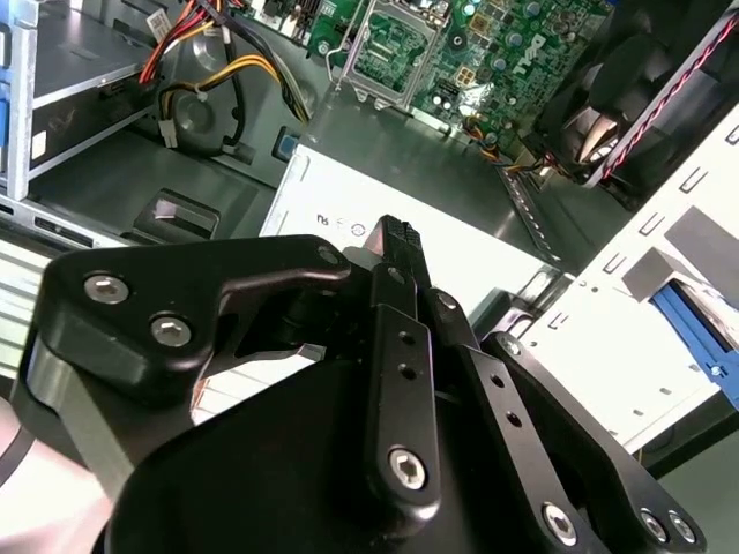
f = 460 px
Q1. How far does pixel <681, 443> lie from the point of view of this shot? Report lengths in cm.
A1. 175.5

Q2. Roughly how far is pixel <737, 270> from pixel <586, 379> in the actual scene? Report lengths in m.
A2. 0.226

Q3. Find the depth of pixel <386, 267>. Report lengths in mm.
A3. 126

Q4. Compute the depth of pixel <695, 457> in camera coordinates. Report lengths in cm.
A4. 177.9

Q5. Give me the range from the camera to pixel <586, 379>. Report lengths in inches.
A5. 18.9

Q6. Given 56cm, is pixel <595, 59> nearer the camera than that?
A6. Yep

